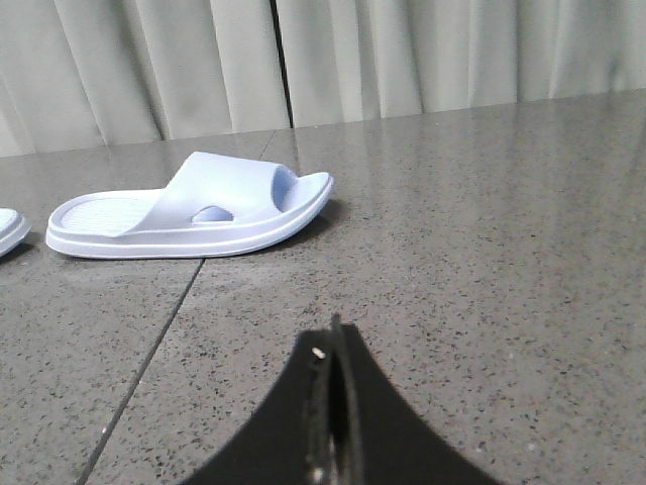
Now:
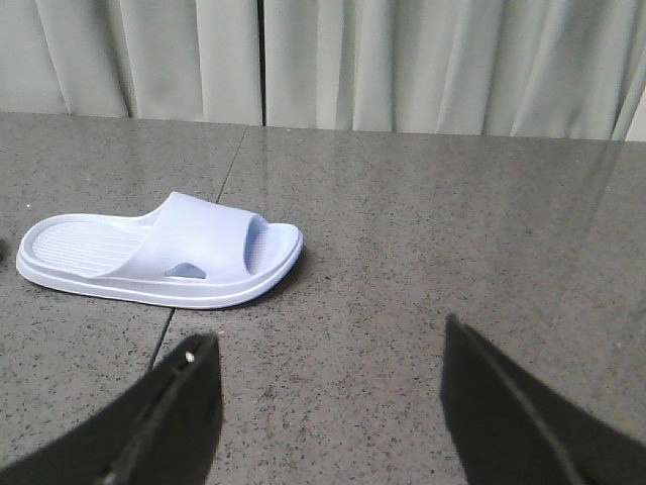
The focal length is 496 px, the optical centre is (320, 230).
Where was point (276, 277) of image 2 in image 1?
[308, 213]
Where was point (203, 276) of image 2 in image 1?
[230, 218]
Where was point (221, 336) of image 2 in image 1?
[255, 273]
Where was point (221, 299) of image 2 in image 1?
[252, 241]
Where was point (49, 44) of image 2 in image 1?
[83, 78]
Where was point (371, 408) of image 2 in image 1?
[428, 310]
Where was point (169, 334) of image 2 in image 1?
[199, 278]
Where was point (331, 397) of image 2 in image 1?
[379, 306]
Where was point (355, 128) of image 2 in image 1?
[384, 116]
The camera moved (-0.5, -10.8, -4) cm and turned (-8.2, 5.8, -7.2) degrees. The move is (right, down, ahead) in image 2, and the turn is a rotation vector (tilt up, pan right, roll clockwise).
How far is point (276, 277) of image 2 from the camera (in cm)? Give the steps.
In image 1: (308, 213)
Lens distortion: small
Without the rotation = (308, 213) rotated by (8.2, -5.8, 7.2) degrees = (264, 136)
Shift in y = 136 - 277 = -141 px
Pixels from centre = 136 - 230 = -94 px
Depth = (focal length × move down - pixels from centre × move ahead) / shift = (496 × (-10.8) - (-94) × (-4)) / (-141) = (-5356.8 - 376) / (-141) = -5732.8 / (-141) = 40.7 cm
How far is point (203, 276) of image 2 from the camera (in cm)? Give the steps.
In image 1: (230, 218)
Lens distortion: small
Without the rotation = (230, 218) rotated by (8.2, -5.8, 7.2) degrees = (182, 130)
Shift in y = 130 - 276 = -146 px
Pixels from centre = 130 - 230 = -100 px
Depth = (focal length × move down - pixels from centre × move ahead) / shift = (496 × (-10.8) - (-100) × (-4)) / (-146) = (-5356.8 - 400) / (-146) = -5756.8 / (-146) = 39.4 cm
